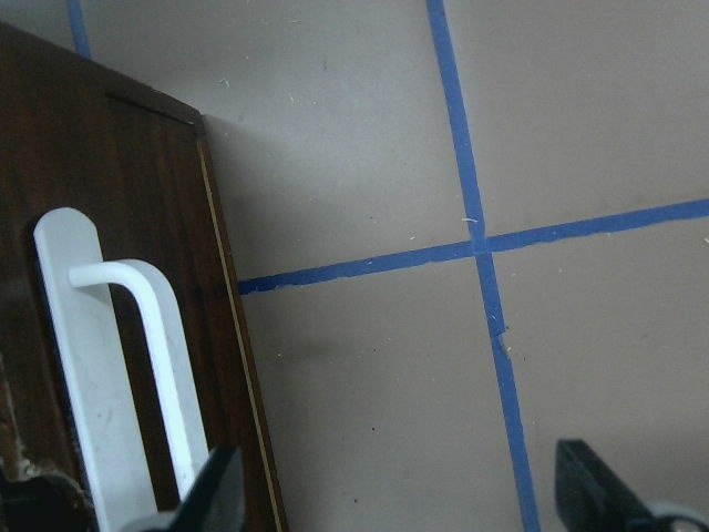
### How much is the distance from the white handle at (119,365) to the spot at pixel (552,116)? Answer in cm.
25.9 cm

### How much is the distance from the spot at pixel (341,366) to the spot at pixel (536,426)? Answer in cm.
12.6 cm

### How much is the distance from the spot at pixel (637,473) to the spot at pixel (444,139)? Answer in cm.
23.1 cm

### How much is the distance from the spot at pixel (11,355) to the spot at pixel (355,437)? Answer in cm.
22.4 cm

